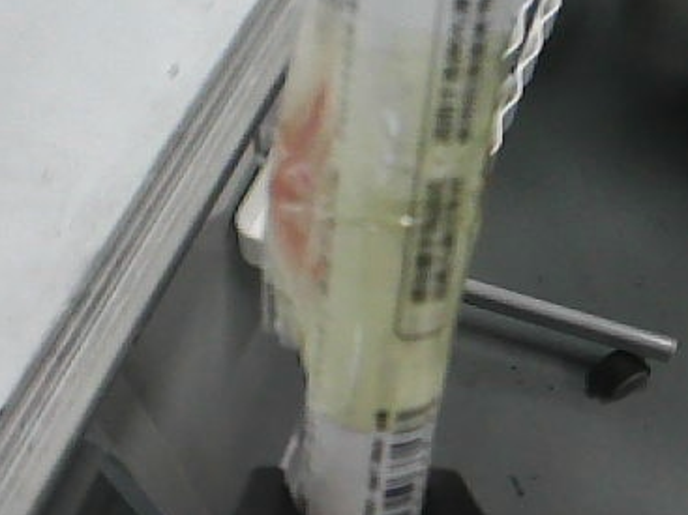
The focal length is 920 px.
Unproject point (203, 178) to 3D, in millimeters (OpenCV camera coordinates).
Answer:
(-39, -22, 257)

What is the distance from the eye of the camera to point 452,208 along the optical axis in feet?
0.29

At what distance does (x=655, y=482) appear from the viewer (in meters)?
1.16

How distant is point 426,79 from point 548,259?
3.928ft

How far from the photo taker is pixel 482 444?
3.748ft

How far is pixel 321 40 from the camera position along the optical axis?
92 millimetres

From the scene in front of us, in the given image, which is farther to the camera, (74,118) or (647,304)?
(647,304)

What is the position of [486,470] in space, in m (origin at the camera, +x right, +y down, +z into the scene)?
(0.175, 0.263, 1.130)

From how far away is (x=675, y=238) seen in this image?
1307 millimetres

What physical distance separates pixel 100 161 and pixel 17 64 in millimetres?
30

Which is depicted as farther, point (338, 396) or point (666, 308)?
point (666, 308)

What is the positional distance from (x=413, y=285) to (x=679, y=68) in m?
1.46

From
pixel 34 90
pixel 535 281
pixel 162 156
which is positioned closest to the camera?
pixel 34 90

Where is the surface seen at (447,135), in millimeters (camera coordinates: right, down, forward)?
(10, -11, 86)

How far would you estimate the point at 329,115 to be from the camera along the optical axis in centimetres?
9.1

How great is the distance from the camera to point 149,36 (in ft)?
0.83

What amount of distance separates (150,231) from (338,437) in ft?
0.51

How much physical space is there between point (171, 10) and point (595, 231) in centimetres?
109.8

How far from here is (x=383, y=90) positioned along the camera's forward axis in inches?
3.32

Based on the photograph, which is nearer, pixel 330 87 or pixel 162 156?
pixel 330 87

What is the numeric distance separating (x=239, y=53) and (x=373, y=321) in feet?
0.64

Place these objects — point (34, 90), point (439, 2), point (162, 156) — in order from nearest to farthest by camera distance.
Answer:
point (439, 2)
point (34, 90)
point (162, 156)

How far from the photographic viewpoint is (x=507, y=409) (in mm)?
1164
